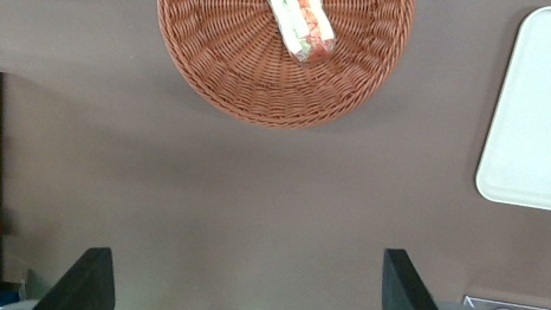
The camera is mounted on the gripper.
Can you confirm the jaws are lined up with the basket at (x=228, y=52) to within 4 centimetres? nope
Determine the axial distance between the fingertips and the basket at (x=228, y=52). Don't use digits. forty-three centimetres
